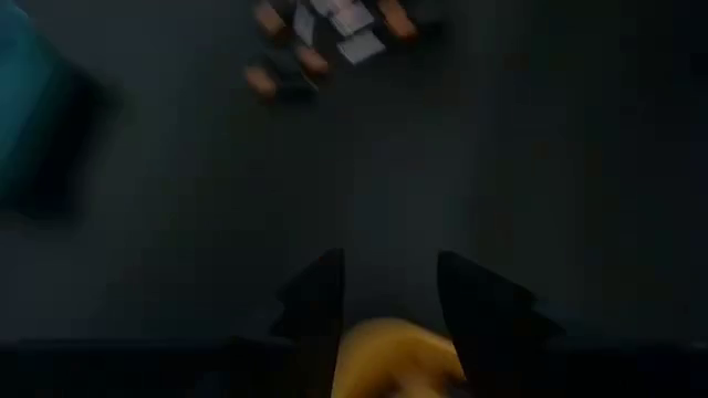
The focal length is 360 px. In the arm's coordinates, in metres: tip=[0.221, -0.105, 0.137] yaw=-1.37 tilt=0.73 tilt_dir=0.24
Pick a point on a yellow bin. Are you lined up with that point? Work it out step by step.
Yellow bin: pixel (387, 354)
Where the gripper would land if lowered straight down: (381, 307)
Error right in the picture ≈ 0.001 m
Error up in the picture ≈ -0.028 m
Picture right, in the arm's axes = (cos(yaw), sin(yaw)) = (cos(-1.37), sin(-1.37)) = (0.199, -0.980)
Picture up, in the arm's axes = (-sin(yaw), cos(yaw)) = (0.980, 0.199)
Move = error right × picture right + error up × picture up = 0.001 × (0.199, -0.980) + (-0.028) × (0.980, 0.199) = (-0.027, -0.007) m
New position = tip + move = (0.221, -0.105) + (-0.027, -0.007) = (0.194, -0.112) m
Distance to move = √((-0.027)² + (-0.007)²) = 0.028 m
Lined up (within 0.02 m)? 0.028 ≥ 0.02, so no
